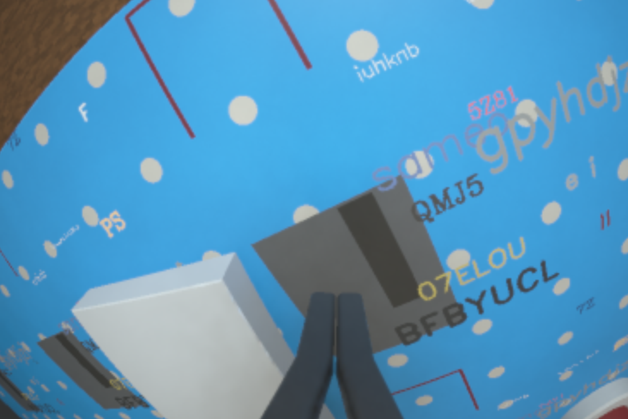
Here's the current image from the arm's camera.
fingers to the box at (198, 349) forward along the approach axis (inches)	0.7
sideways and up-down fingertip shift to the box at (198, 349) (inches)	left 2.6 / down 1.8
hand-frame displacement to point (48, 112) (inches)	left 5.5 / up 2.7 / forward 1.3
